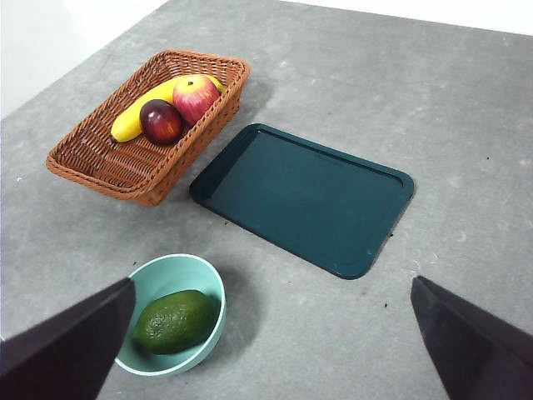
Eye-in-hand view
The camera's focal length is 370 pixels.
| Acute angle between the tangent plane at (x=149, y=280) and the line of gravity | 21° |
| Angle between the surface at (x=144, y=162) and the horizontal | 1° |
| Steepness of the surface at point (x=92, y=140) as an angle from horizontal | 68° |
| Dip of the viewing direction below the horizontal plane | 51° |
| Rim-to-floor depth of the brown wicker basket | 5.1 centimetres |
